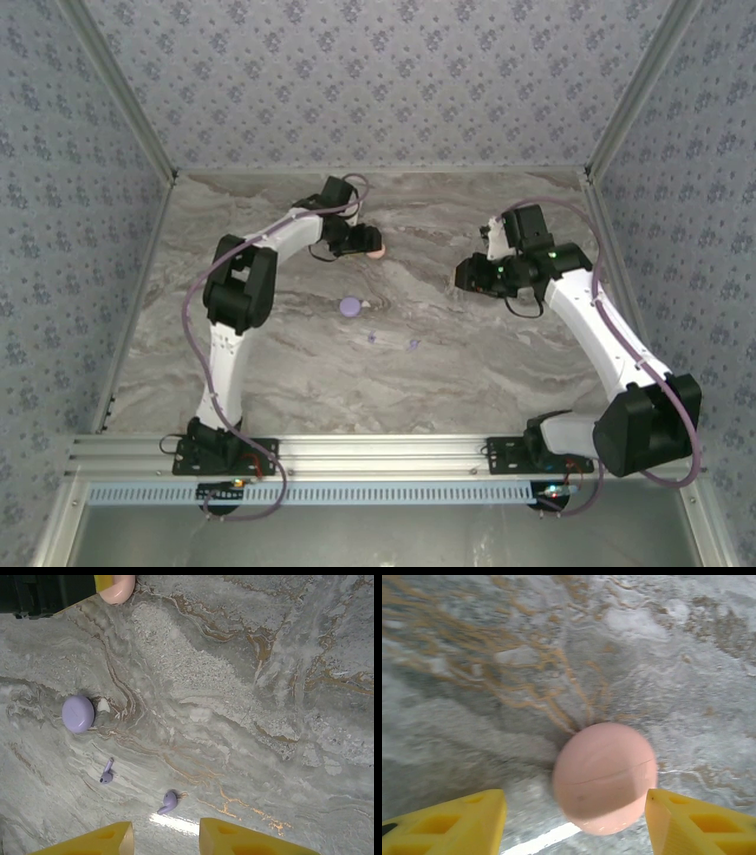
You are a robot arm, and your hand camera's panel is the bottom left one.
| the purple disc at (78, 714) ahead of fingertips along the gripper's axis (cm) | 23.7 |
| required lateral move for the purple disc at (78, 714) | left |
